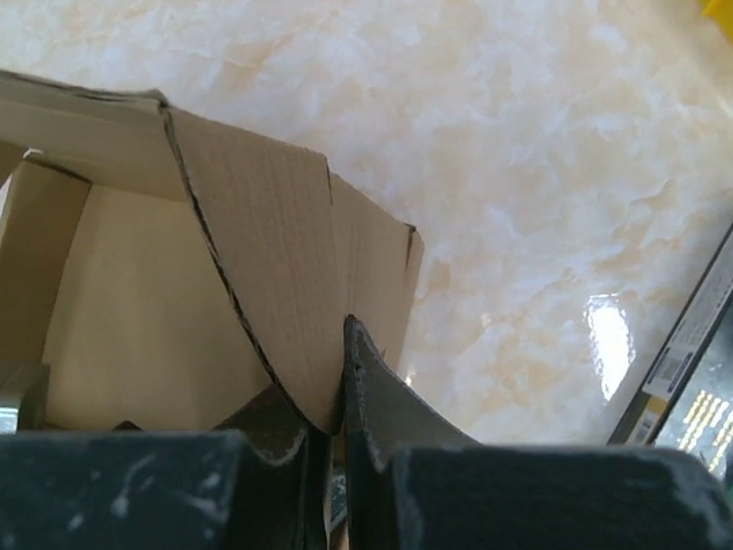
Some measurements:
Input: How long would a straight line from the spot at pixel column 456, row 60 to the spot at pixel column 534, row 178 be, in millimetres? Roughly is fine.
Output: ~96 mm.
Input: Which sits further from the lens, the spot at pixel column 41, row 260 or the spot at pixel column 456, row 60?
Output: The spot at pixel column 456, row 60.
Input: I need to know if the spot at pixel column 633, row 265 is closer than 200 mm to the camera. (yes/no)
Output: No.
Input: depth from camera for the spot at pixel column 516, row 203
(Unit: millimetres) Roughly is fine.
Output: ~338 mm.
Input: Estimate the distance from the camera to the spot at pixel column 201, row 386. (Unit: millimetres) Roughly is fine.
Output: ~281 mm.
